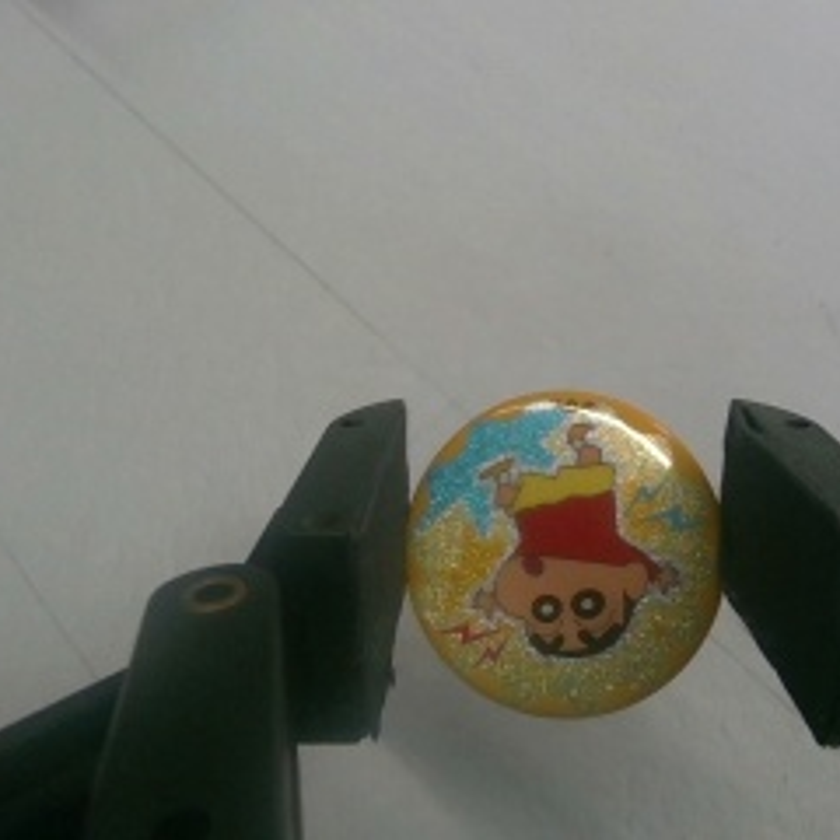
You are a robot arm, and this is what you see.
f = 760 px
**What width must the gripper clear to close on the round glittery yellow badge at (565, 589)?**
about 3.5 cm

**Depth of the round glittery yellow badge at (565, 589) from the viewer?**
about 8.3 cm

